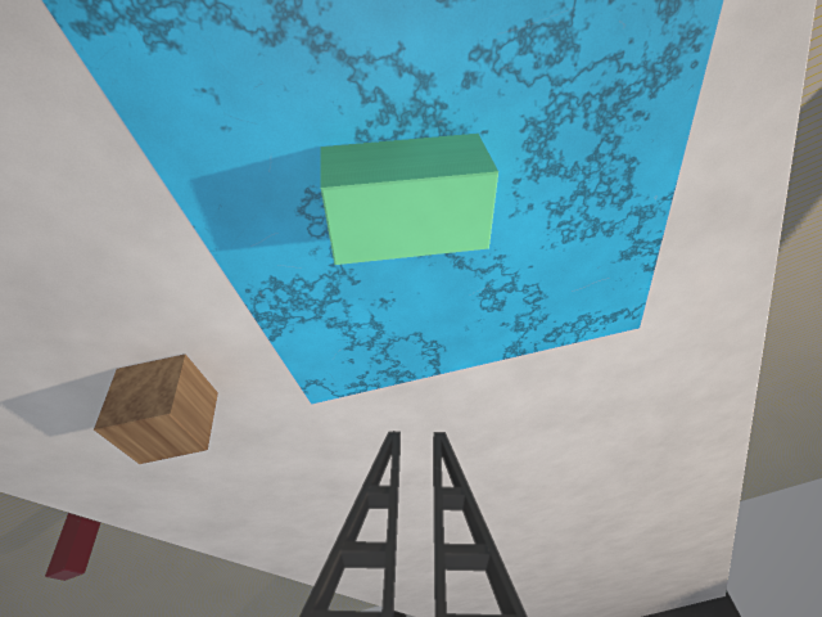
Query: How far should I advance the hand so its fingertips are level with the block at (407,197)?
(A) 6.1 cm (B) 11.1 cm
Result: B
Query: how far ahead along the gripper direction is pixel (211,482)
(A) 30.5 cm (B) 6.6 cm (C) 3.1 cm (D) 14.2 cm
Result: D
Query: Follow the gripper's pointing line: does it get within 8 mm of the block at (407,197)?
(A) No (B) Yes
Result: A
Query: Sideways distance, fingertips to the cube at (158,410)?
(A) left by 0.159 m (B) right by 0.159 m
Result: A
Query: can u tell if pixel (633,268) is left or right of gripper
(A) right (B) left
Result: A
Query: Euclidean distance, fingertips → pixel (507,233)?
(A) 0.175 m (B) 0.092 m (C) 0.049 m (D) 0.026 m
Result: A
